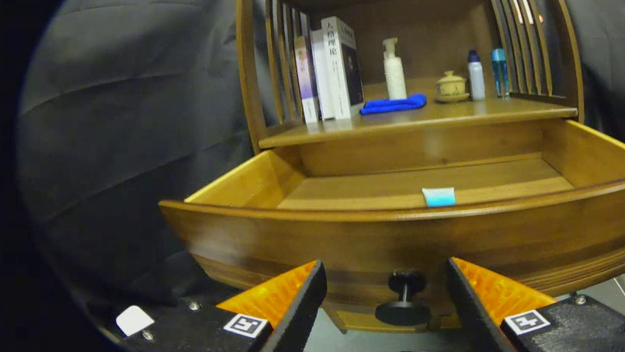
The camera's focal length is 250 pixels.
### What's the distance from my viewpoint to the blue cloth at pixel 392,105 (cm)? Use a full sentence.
In camera coordinates, the blue cloth at pixel 392,105 has a depth of 51.5 cm.

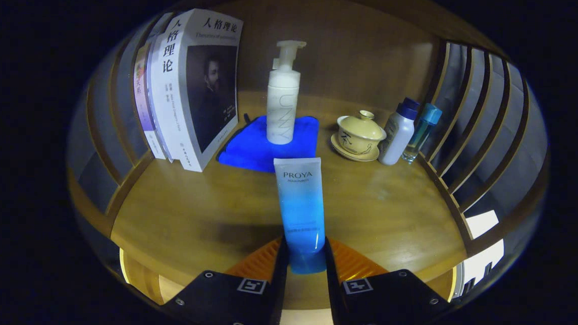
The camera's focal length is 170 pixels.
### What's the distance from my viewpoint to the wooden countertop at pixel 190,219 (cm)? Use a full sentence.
In camera coordinates, the wooden countertop at pixel 190,219 has a depth of 15.6 cm.

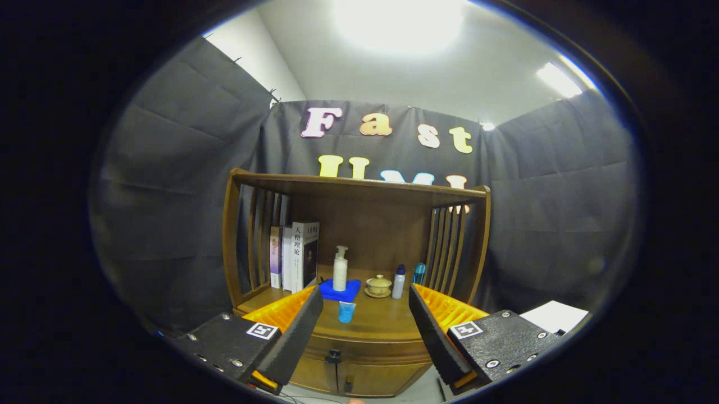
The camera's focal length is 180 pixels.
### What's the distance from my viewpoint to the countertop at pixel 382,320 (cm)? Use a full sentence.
In camera coordinates, the countertop at pixel 382,320 has a depth of 39.5 cm.

